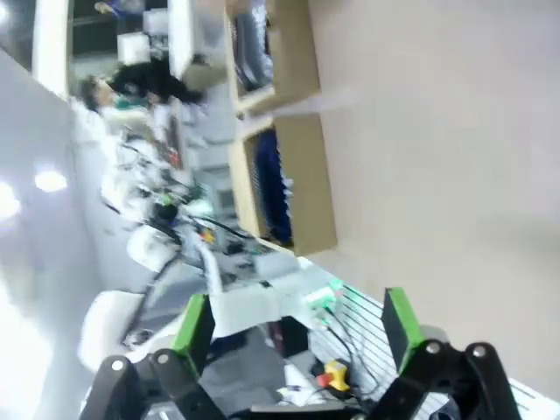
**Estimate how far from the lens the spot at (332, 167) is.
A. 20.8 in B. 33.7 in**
A.

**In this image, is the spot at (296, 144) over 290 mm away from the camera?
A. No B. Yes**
B.

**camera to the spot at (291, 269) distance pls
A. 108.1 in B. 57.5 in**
A.

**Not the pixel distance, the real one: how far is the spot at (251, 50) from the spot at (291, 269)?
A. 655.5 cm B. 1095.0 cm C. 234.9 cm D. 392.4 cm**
C.

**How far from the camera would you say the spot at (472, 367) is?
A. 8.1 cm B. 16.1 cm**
A.

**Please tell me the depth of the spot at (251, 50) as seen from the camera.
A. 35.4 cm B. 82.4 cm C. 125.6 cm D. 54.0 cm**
D.

